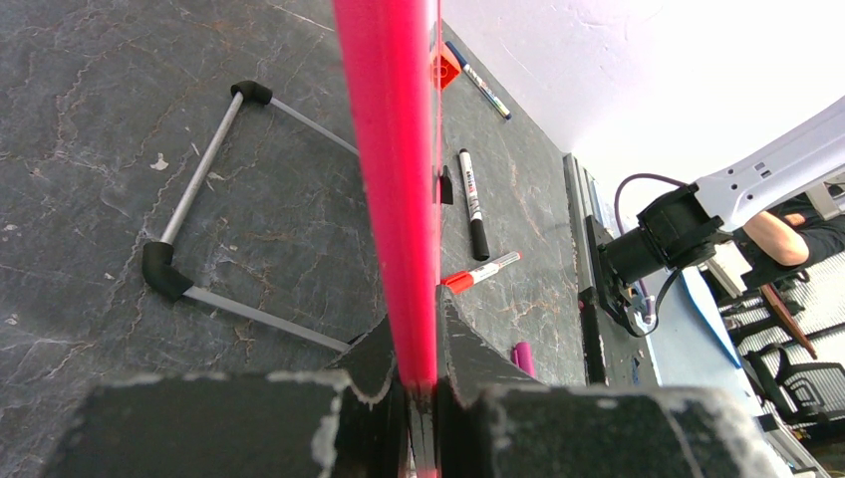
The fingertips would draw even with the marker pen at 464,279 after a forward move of 0.102 meters.
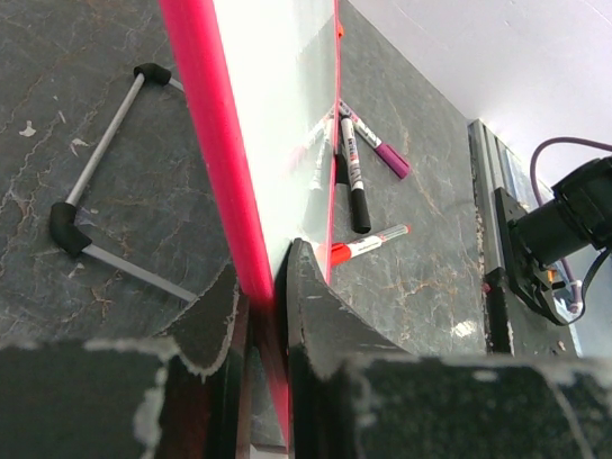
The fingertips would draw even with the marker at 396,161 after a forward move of 0.249 meters.
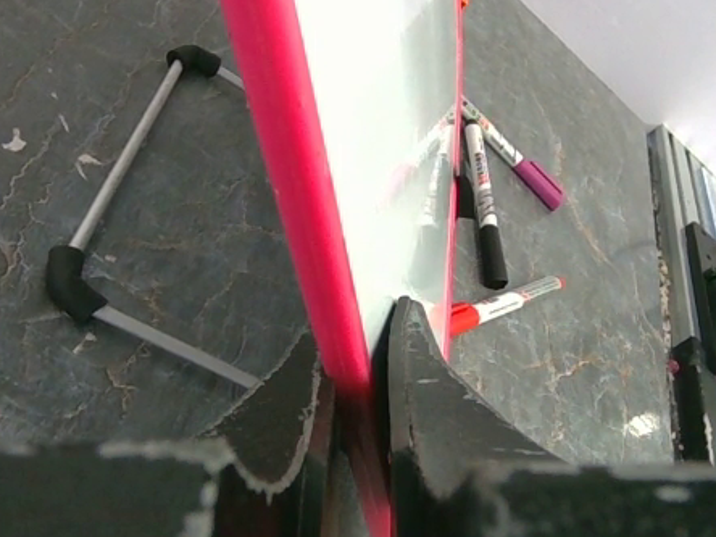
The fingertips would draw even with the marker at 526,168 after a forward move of 0.257 meters.
